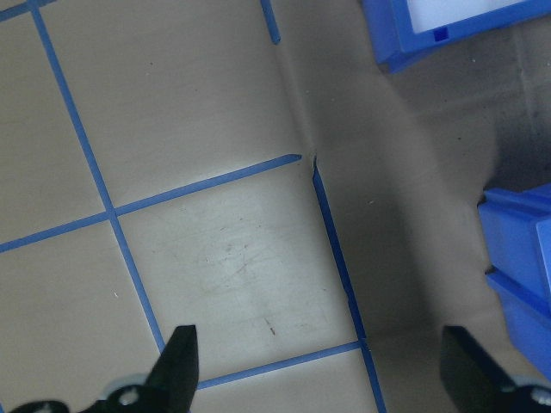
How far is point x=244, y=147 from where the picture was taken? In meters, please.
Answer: 0.45 meters
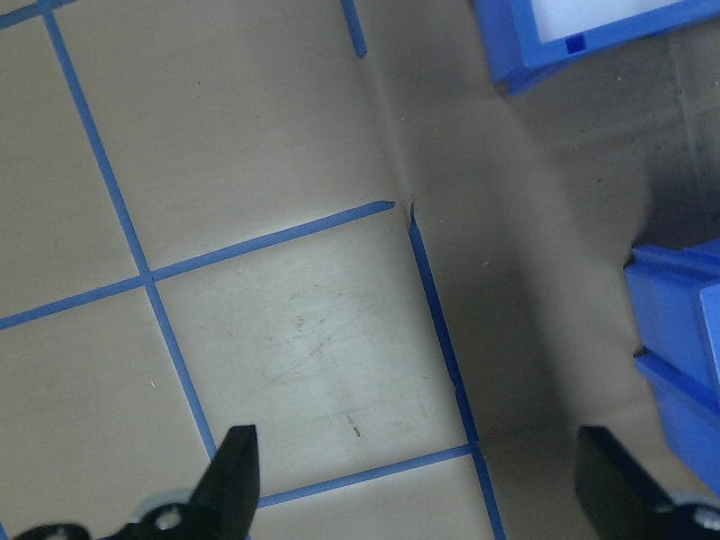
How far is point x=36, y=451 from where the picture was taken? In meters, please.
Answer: 0.50 meters
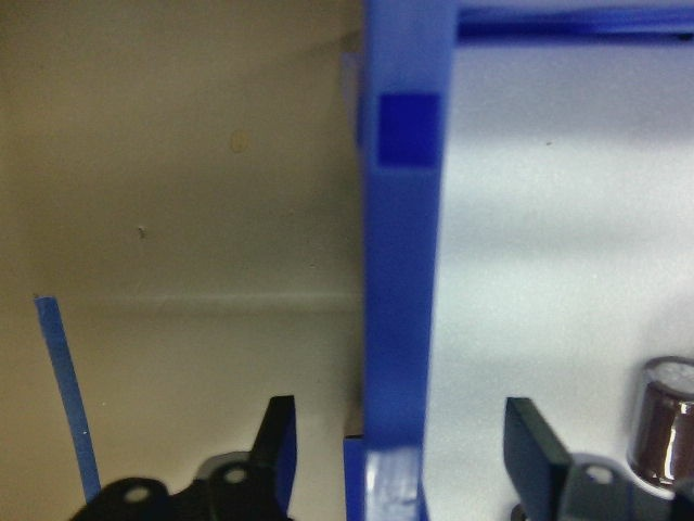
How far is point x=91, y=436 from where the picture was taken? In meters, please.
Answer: 0.25 meters
